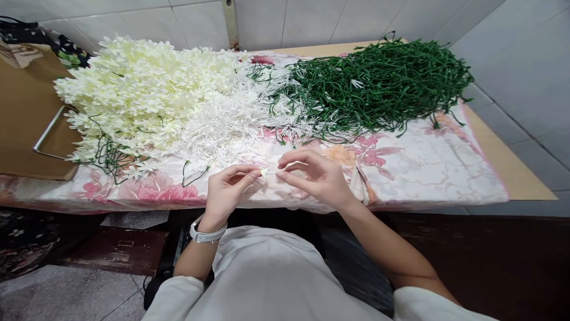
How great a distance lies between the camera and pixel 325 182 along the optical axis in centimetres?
21.0

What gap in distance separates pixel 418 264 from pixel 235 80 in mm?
538

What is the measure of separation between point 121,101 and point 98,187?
0.228m

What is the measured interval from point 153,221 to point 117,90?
1.133m

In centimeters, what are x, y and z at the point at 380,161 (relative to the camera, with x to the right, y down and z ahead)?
(16.5, 0.4, 33.4)

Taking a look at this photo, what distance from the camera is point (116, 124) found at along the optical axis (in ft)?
0.783

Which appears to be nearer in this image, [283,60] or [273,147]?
[273,147]

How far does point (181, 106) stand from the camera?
295mm

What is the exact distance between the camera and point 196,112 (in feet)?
0.951

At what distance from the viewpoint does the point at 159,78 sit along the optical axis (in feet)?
0.855

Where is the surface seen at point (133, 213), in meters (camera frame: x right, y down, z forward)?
(-1.067, 0.502, 0.836)

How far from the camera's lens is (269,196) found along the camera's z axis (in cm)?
26.5

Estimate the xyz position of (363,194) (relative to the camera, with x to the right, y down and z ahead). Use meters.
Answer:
(0.123, 0.076, 0.294)

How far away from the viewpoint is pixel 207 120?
0.922ft

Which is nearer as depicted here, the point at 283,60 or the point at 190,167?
the point at 190,167

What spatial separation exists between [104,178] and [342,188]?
431mm

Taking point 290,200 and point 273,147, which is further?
point 273,147

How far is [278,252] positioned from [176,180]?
281 mm

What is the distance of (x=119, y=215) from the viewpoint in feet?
2.665

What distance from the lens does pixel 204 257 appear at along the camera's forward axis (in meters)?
0.223

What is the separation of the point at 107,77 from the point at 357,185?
528 millimetres
